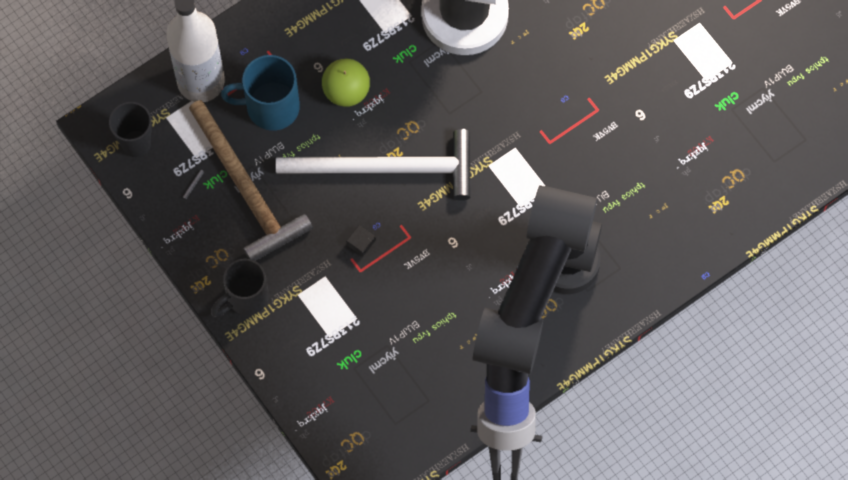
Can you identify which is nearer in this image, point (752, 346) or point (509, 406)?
point (509, 406)

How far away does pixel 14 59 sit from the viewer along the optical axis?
5.44m

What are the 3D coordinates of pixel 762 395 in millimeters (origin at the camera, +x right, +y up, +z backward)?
(599, -275, -5204)

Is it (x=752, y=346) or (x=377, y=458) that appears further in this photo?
(x=752, y=346)

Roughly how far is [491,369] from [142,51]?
1564 millimetres

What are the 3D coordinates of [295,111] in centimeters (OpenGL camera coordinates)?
(-20.3, 20.3, -464.7)

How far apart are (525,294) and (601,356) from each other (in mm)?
504

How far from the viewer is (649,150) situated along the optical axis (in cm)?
464.6

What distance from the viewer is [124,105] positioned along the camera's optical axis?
15.035 ft

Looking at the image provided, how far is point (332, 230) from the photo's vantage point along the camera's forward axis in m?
4.61

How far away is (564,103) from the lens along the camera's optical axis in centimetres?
467.5

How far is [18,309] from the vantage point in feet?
17.30

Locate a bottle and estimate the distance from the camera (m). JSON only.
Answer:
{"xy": [195, 53], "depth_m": 4.504}

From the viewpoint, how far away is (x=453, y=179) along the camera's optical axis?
4.62 meters

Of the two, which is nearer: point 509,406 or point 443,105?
point 509,406

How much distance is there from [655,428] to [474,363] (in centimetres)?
74.8

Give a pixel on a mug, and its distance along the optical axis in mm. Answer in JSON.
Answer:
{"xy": [268, 92], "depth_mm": 4682}

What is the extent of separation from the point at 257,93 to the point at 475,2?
38.4cm

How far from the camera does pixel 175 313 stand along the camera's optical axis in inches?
207.37
